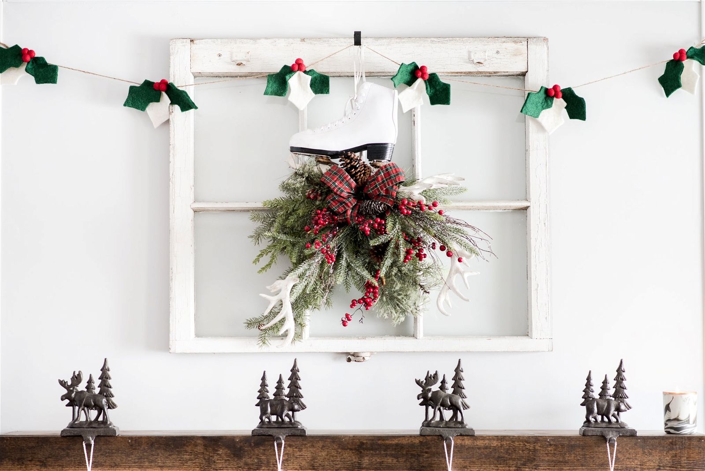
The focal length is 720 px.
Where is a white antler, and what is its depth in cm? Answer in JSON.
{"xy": [285, 307], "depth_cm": 167.1}
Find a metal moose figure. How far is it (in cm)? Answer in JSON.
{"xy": [90, 404], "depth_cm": 167.7}
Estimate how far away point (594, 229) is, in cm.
187.1
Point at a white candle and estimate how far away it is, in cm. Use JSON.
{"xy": [680, 412], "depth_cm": 170.0}
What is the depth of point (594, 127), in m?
1.88
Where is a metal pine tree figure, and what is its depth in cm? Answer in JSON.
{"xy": [294, 390], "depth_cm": 167.7}
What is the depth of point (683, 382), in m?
1.85
